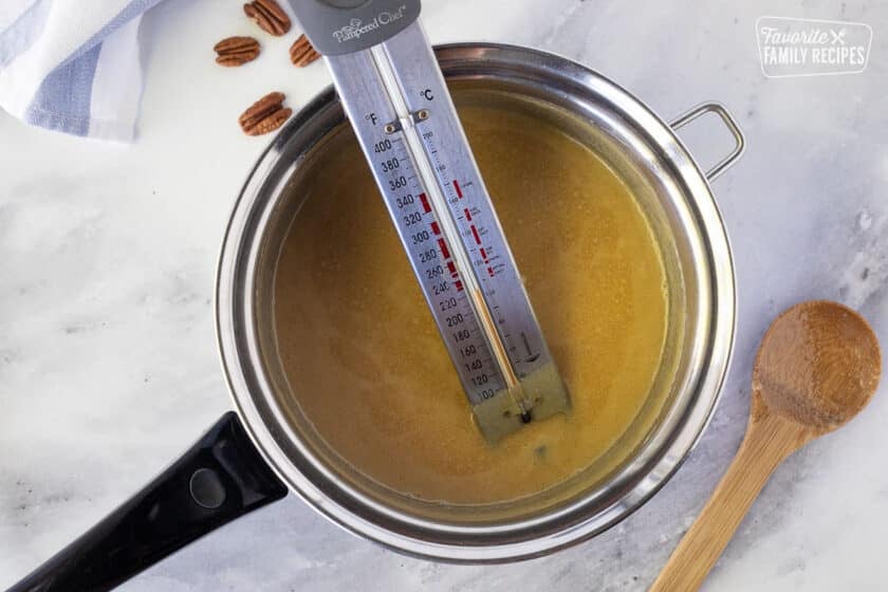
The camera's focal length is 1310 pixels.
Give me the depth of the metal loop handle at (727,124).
64.0 cm.

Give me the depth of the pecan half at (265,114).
70.1 cm.

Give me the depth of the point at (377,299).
64.6 cm.

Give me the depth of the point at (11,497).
71.1 cm.

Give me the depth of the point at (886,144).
72.3 cm.

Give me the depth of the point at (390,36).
58.3 cm.

